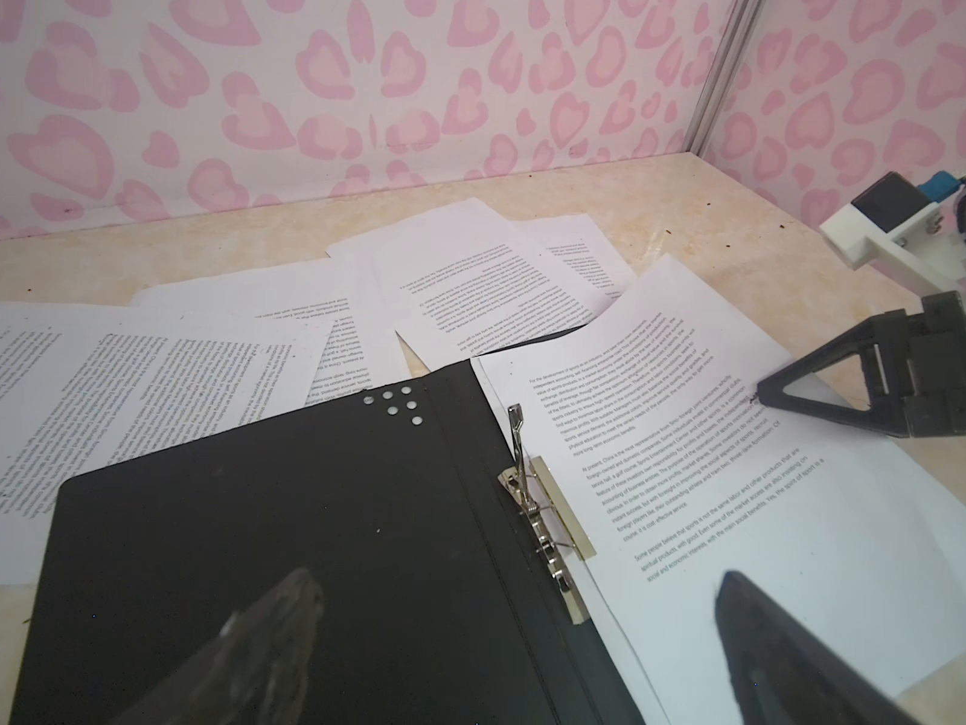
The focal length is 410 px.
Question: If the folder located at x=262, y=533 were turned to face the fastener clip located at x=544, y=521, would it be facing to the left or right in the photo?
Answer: right

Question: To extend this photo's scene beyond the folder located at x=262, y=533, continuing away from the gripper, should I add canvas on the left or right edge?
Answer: left

